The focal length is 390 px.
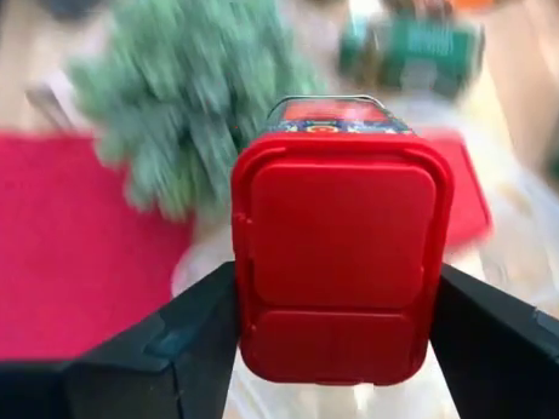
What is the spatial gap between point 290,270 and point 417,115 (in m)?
0.28

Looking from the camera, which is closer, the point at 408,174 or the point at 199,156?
the point at 408,174

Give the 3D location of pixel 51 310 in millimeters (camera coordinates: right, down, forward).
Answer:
(-170, 75, 297)

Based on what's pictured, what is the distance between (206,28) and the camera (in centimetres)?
19.9

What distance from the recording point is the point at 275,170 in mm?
76

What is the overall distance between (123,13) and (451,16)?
11.38 inches

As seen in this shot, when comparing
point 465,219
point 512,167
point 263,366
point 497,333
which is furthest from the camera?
point 512,167

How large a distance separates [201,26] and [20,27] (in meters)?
0.32

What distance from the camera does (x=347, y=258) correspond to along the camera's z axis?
0.269 ft

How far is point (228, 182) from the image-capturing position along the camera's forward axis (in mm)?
205

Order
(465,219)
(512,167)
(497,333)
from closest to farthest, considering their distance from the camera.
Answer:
(497,333)
(465,219)
(512,167)

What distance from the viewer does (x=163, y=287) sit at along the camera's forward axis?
0.29 m

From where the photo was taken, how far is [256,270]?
0.279ft

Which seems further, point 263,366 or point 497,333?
point 263,366

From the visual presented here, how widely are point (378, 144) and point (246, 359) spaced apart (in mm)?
60

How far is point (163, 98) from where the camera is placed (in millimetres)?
205

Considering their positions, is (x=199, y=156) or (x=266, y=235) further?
(x=199, y=156)

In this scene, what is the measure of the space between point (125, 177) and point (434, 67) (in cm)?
26.0

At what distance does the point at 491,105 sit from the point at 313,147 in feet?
1.01

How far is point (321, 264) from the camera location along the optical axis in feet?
0.27

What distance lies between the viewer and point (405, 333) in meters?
0.09

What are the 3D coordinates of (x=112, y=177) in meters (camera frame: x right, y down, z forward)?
(-0.138, -0.027, 0.329)

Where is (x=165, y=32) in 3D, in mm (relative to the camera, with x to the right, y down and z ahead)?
(-57, -89, 197)
